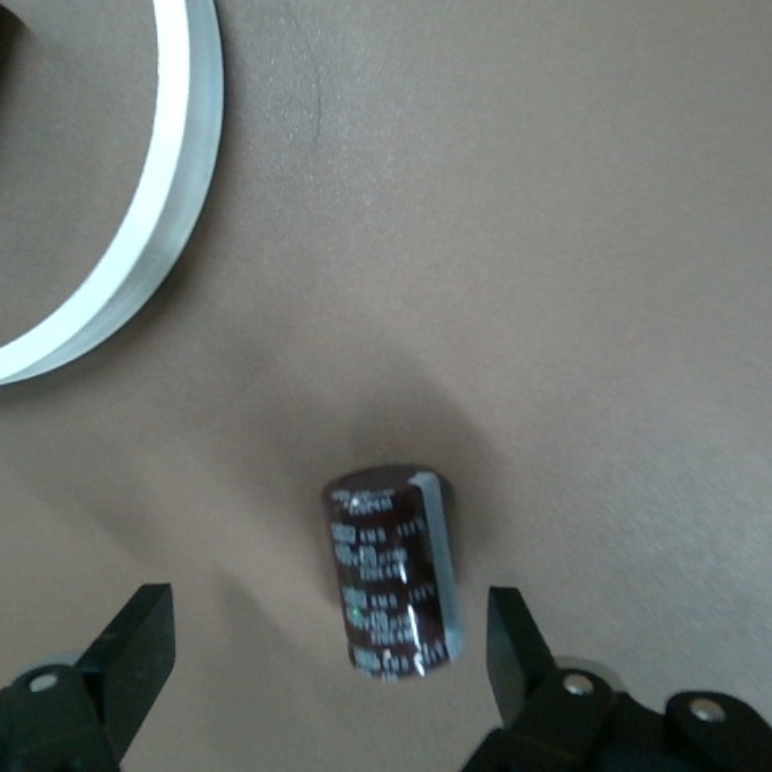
Length of the electrolytic capacitor (longest side)?
[A] 231 mm
[B] 485 mm
[C] 110 mm
[D] 52 mm
Answer: [D]
will need to grip the electrolytic capacitor, how wide is it
[A] 28 mm
[B] 153 mm
[C] 50 mm
[D] 87 mm
Answer: [A]
